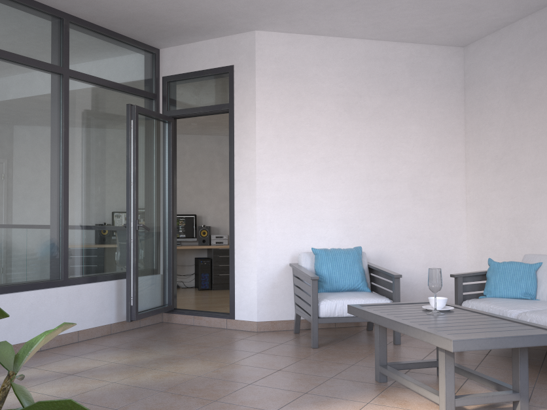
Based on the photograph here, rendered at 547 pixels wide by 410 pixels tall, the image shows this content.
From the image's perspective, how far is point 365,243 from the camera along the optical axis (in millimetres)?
5860

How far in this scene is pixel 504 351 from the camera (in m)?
4.71

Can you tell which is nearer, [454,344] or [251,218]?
[454,344]

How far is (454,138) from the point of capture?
6177mm

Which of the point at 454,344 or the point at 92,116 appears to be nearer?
the point at 454,344

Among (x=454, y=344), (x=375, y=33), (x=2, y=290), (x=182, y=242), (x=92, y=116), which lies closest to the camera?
(x=454, y=344)

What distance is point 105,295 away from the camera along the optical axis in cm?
536

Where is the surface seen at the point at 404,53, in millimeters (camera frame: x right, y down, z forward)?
(1357, -1572, 6044)

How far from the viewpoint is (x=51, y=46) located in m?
4.94

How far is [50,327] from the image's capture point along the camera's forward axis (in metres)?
4.81

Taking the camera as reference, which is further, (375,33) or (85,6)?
(375,33)

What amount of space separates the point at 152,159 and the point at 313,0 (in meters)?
2.17

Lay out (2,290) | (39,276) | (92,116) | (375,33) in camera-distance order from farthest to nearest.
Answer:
1. (375,33)
2. (92,116)
3. (39,276)
4. (2,290)

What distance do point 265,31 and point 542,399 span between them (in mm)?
3936

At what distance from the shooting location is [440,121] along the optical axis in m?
6.13

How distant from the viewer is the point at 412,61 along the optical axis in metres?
6.07

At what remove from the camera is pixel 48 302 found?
4.79 metres

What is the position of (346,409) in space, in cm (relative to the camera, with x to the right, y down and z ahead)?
(41, 114, 326)

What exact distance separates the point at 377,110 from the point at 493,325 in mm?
3137

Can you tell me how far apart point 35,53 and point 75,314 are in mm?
2259

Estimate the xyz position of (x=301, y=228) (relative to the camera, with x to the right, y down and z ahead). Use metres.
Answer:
(0.28, 0.23, 5.68)

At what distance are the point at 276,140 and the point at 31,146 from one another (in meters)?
2.21

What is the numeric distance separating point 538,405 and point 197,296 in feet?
20.3
